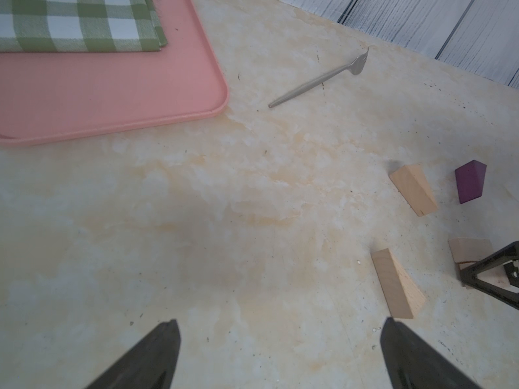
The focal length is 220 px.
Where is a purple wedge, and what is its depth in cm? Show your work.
Position in the image: (470, 181)
Opposite edges: (469, 162), (475, 198)
Span in the image = sqrt((475 - 469)**2 + (198 - 162)**2) = 36 px
Actual span ~ 5.4 cm
Distance = focal length * actual span / span in the image = 220 * 5.4 / 36 = 33.0 cm
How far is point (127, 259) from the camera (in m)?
0.181
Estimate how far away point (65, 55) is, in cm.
22.2
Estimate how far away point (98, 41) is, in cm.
22.3
